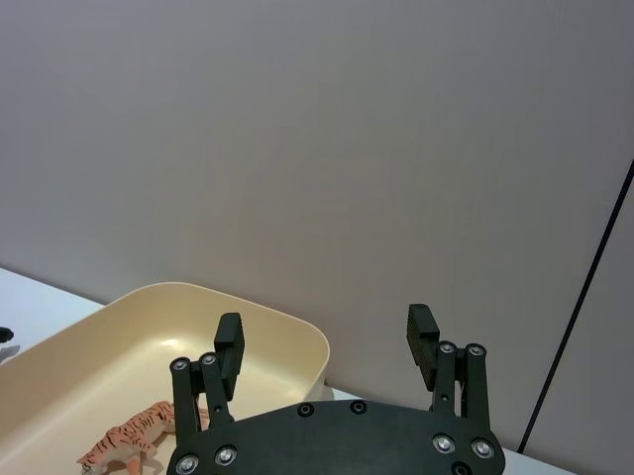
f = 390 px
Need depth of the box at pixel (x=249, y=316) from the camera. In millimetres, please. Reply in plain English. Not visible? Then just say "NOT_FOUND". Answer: Roughly 437 mm.
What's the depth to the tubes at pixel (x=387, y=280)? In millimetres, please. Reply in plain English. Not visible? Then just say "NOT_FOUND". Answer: NOT_FOUND
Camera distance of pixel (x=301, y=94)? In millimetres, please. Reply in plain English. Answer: It's 351 mm away.
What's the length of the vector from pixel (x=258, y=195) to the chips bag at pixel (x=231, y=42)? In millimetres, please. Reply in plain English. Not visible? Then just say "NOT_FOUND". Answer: NOT_FOUND
